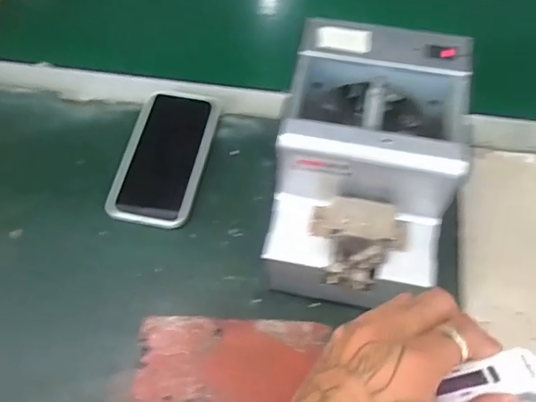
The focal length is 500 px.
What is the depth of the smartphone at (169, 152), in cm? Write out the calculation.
Opposite edges: (182, 93), (141, 224)
Actual size across the view ≈ 13.5 cm
Apparent size = √((182 − 141)² + (224 − 93)²) = 137 px
Depth = focal length × actual size ÷ apparent size = 500 × 13.5 ÷ 137 = 49.3 cm
